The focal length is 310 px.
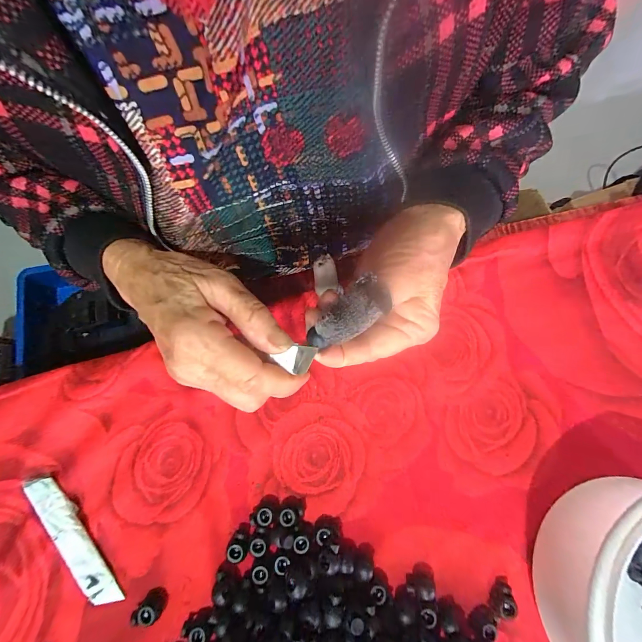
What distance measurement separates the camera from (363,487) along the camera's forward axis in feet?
0.793

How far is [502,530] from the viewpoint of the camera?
0.231m

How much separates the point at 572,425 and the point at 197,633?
31.4 cm

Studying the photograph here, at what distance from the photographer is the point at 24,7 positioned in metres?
0.114

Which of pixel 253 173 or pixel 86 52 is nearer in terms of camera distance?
pixel 86 52

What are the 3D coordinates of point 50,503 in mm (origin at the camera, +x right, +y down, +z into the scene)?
(-193, 130, 221)

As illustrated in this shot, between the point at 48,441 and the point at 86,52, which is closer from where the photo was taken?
the point at 86,52

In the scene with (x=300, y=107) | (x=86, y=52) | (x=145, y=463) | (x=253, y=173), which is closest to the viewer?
(x=86, y=52)

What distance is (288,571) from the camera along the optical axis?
0.215m

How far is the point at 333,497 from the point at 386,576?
64 millimetres

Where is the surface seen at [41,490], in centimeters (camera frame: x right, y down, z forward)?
(-20.1, 12.2, 22.3)

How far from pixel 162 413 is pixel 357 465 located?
0.522 ft

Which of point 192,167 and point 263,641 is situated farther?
point 263,641

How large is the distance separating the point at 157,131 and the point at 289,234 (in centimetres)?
11.6

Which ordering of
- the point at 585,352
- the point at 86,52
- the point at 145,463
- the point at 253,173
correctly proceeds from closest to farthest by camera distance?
the point at 86,52
the point at 253,173
the point at 145,463
the point at 585,352

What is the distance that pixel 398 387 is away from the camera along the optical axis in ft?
0.842

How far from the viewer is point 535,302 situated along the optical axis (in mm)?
273

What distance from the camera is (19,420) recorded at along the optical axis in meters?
0.240

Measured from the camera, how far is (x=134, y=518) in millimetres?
226

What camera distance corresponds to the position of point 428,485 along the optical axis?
0.791 feet

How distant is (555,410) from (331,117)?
0.277 meters

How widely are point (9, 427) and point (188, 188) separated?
23.6 centimetres

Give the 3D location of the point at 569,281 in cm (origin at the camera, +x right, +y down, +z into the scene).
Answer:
(22.3, -3.5, 27.7)
